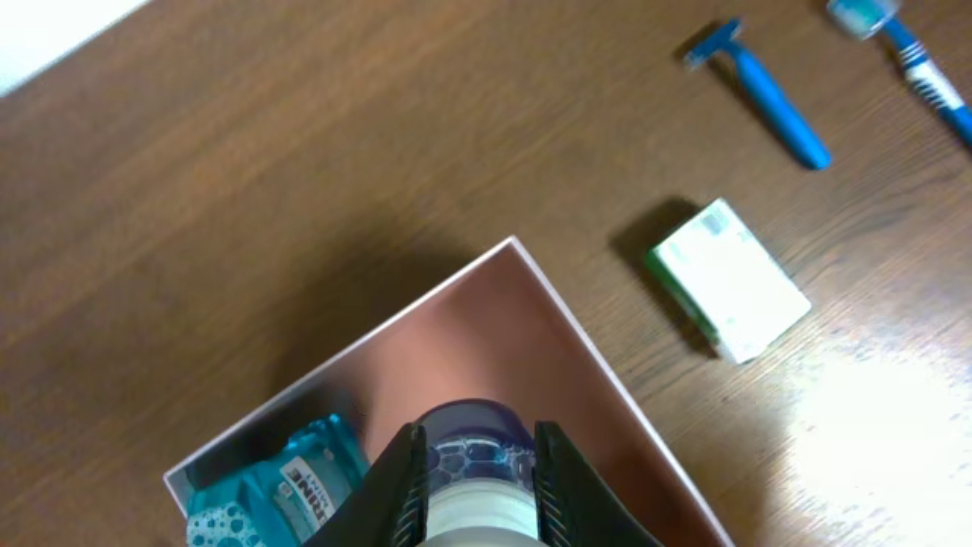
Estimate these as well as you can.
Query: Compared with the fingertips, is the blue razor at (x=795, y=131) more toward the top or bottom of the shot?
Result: Top.
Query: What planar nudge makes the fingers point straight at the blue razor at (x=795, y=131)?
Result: Right: 7.8 in, then up: 0.6 in.
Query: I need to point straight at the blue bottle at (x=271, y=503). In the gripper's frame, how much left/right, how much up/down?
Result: Left: 3.2 in, then down: 3.5 in.
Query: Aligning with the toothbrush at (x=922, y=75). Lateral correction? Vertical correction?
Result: Right: 11.2 in, then up: 1.9 in.
